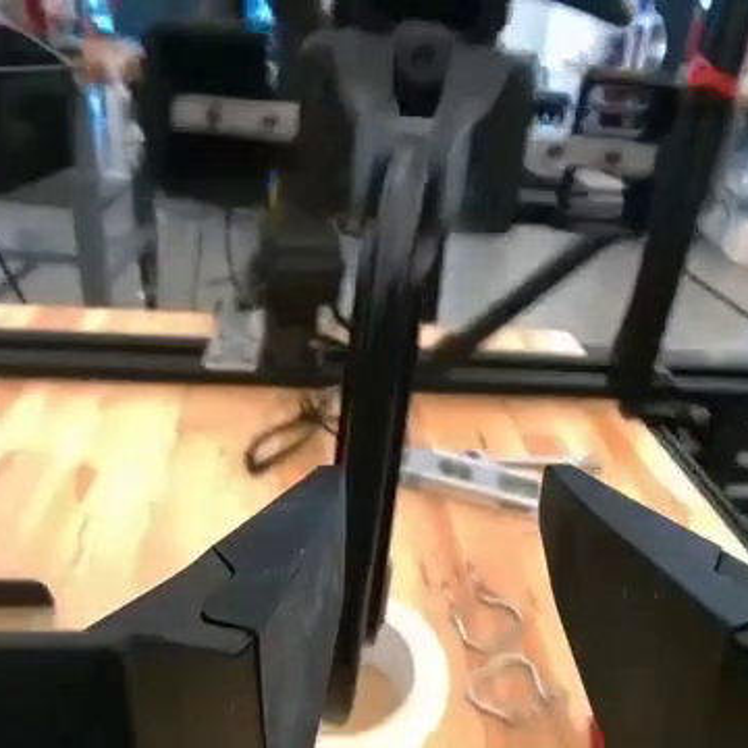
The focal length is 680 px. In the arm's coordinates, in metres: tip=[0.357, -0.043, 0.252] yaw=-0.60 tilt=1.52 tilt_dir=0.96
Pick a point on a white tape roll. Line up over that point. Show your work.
White tape roll: at (404, 653)
Where the gripper would land: below the picture
Gap right in the picture ≈ 0.012 m
Gap up in the picture ≈ 0.185 m
Picture right, in the arm's axes = (cos(yaw), sin(yaw)) = (cos(-0.60), sin(-0.60)) = (0.825, -0.565)
Picture up, in the arm's axes = (-sin(yaw), cos(yaw)) = (0.565, 0.825)
Move = gap right * picture right + gap up * picture up = 0.012 * (0.825, -0.565) + 0.185 * (0.565, 0.825) = (0.114, 0.146) m
Goal = tip + move = (0.357, -0.043) + (0.114, 0.146) = (0.471, 0.103) m
Distance to move = sqrt(0.114^2 + 0.146^2) = 0.185 m
Lined up before moving (within 0.02 m)? 0.185 >= 0.02, so no
